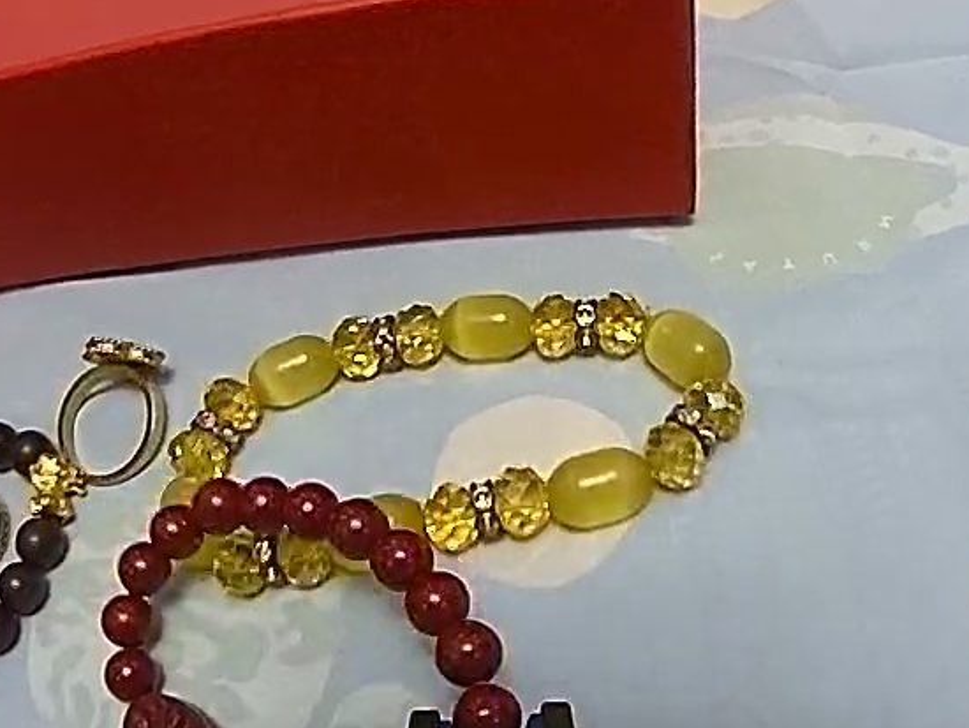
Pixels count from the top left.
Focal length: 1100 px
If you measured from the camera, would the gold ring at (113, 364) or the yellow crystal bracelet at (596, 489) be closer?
The yellow crystal bracelet
